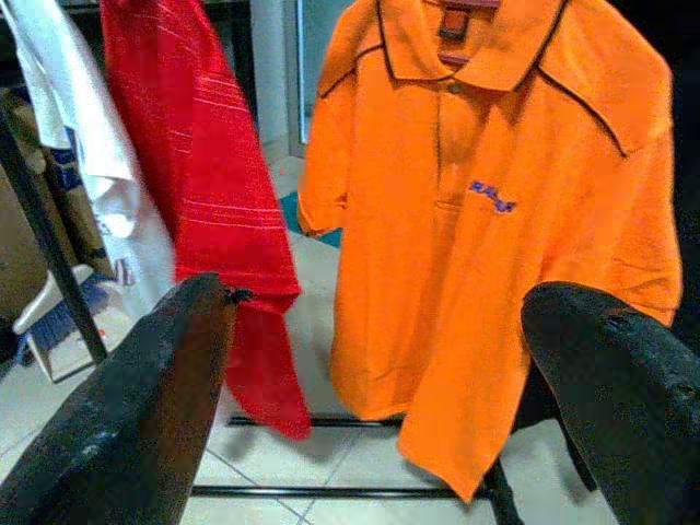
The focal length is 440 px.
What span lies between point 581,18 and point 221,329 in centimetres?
39.6

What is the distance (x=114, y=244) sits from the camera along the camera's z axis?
20.98 inches

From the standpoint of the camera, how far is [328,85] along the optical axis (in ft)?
1.84

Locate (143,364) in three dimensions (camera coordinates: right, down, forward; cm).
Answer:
(-3.1, 1.6, 6.7)

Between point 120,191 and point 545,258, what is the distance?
44.9 centimetres

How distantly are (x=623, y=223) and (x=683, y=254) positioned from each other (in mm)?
87

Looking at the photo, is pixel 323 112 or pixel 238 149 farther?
pixel 323 112

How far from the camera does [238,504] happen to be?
0.79m

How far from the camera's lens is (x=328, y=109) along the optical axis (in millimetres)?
574

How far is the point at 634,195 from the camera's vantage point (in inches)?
14.18

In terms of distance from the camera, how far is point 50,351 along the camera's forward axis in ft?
3.41

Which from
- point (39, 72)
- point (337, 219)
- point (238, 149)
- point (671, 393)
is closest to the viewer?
point (671, 393)

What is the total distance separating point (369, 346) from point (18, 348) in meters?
0.86

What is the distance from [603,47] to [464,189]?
18.9cm

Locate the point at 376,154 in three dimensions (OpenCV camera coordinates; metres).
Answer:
(0.034, -0.125, 0.541)

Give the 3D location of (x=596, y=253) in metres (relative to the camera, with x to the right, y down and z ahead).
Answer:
(0.220, -0.003, 0.390)

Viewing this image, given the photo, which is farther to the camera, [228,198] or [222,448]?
[222,448]

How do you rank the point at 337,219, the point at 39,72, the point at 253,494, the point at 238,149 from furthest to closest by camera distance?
the point at 253,494 → the point at 337,219 → the point at 39,72 → the point at 238,149

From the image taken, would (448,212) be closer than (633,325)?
No

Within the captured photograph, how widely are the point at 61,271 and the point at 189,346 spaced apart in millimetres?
622

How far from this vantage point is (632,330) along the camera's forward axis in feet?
0.24

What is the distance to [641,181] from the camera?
0.35 meters

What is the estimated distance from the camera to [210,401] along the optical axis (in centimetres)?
8.6
